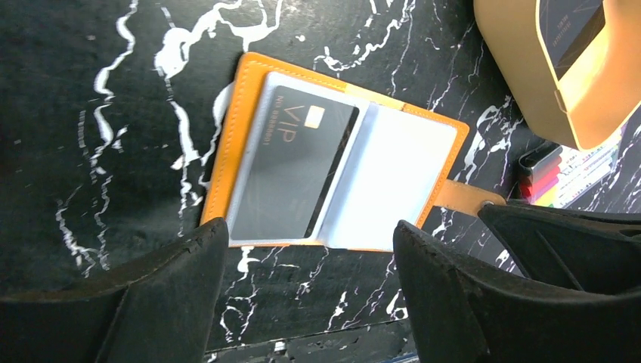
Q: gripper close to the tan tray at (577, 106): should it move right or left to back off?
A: left
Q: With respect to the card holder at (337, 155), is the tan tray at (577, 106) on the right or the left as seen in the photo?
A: right
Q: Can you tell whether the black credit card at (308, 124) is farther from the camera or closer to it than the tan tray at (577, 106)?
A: closer
